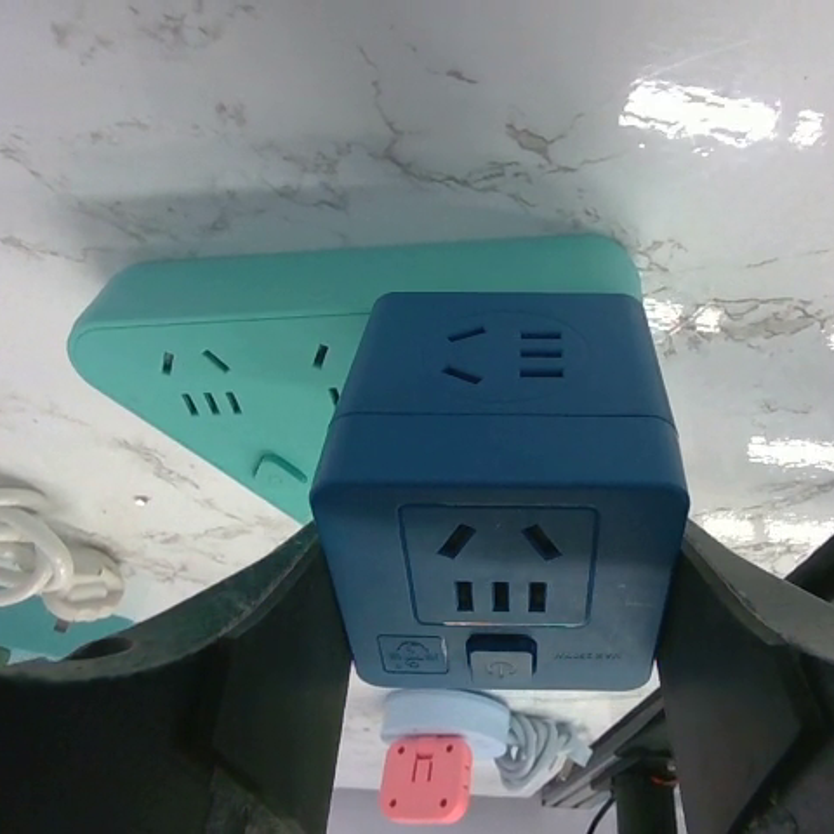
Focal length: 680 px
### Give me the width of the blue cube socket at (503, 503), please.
Probably around 55 mm.

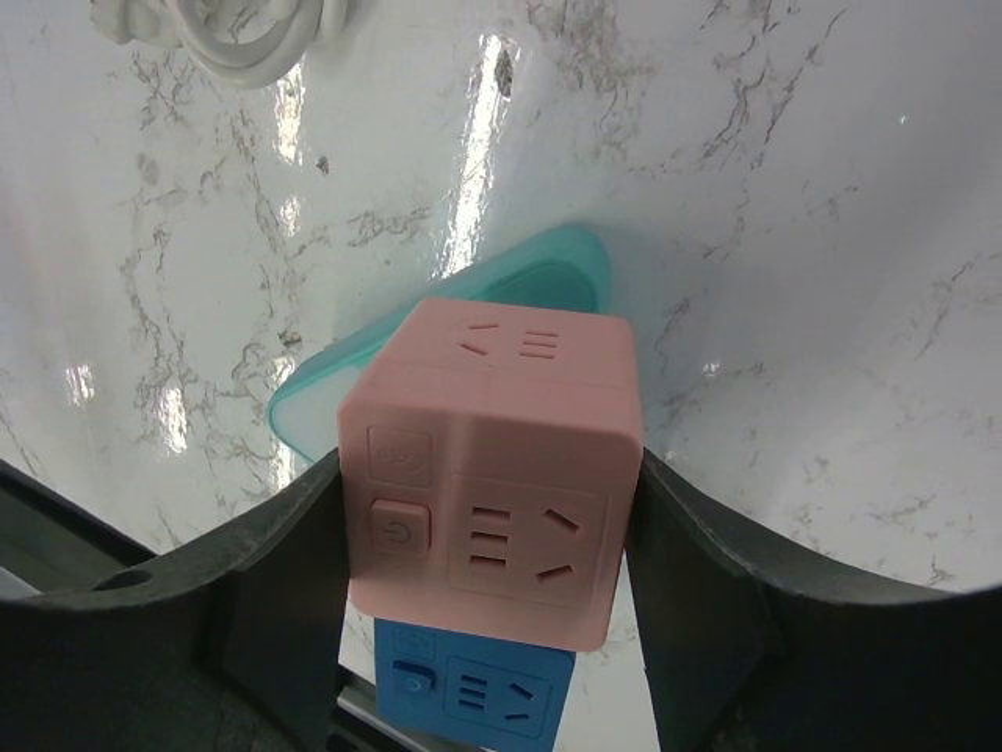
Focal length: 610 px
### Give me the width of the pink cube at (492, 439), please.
Probably around 57 mm.

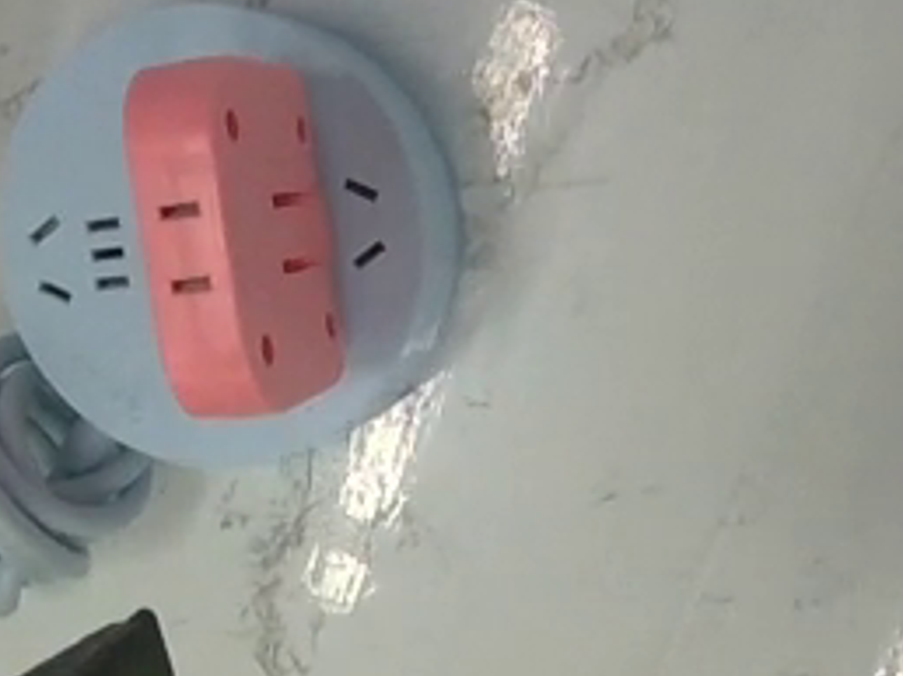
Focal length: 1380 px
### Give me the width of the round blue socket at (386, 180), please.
Probably around 103 mm.

